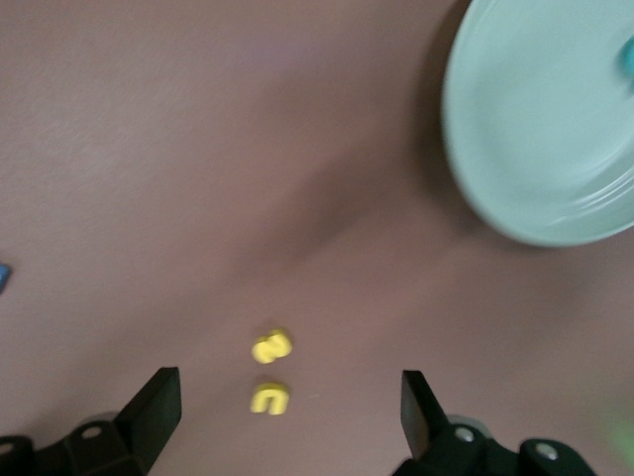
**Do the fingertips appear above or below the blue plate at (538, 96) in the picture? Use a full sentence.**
The fingertips appear below the blue plate at (538, 96) in the picture.

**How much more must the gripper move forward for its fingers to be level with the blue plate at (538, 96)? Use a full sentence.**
Along where the gripper points, the separation between its tips and the blue plate at (538, 96) is 94 mm.

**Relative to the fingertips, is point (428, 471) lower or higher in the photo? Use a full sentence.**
Point (428, 471) is lower in the photo.

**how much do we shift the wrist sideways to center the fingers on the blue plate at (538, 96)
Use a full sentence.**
The lateral move that lines the hand up with the blue plate at (538, 96) is 151 mm right.

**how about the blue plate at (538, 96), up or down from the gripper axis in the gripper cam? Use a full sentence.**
To point right at the blue plate at (538, 96), the image-frame shift for the gripper is up.

